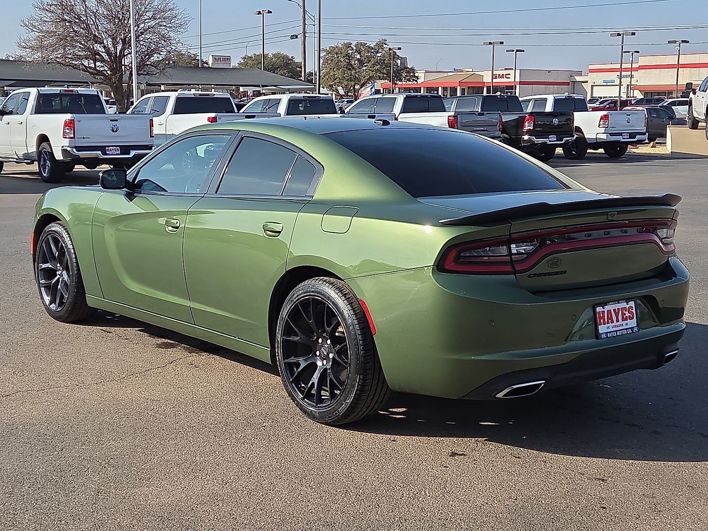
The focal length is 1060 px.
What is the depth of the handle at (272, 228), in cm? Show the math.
Edges: (262, 228), (283, 228)
Actual size ≈ 10.7 cm
Size in the image = 283 - 262 = 21 px
Distance = focal length × actual size / size in the image = 1060 × 10.7 / 21 = 540.1 cm
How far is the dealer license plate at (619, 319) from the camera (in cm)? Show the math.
Edges: (596, 321), (636, 315)
Actual size ≈ 18.6 cm
Size in the image = √((636 - 596)² + (321 - 315)²) = 40 px
Distance = focal length × actual size / size in the image = 1060 × 18.6 / 40 = 492.9 cm
